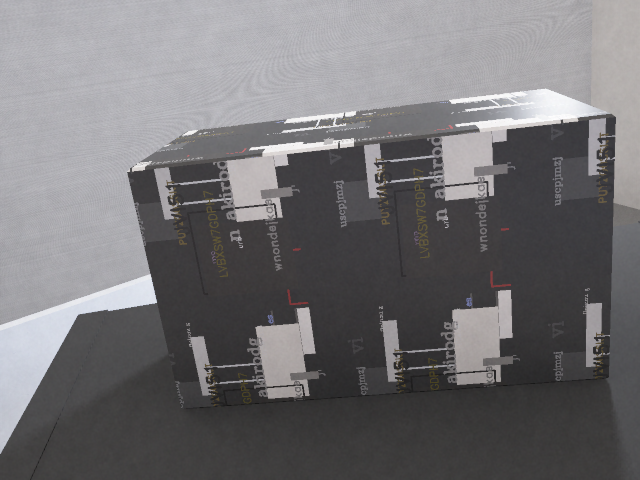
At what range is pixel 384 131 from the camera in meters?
0.17

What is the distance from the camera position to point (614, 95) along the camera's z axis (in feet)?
12.01

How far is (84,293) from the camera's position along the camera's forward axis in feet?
9.94

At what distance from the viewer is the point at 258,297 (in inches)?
6.94

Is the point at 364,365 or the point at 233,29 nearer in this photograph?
the point at 364,365

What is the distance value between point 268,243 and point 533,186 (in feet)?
0.23

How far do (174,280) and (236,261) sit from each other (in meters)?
0.02

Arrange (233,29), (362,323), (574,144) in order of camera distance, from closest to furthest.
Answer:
(574,144) < (362,323) < (233,29)

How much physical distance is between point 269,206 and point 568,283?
83mm

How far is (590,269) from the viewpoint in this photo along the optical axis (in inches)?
6.59

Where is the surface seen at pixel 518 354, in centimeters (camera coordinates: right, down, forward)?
(5.6, 3.2, 17.7)

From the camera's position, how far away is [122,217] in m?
3.00

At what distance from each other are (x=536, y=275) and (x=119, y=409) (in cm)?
13.1

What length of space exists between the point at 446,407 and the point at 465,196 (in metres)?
0.06

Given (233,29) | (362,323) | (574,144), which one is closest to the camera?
(574,144)

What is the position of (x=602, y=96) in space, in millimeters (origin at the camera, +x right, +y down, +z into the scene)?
(1684, -855, 3746)

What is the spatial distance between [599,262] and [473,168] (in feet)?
0.14

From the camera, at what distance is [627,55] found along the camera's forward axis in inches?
138.27

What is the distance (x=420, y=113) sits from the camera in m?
0.19

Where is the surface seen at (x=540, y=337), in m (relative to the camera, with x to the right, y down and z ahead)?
(0.061, 0.027, 0.175)

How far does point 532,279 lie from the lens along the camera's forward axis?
6.67 inches

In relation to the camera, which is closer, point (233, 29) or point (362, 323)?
point (362, 323)

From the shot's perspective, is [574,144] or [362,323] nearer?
[574,144]
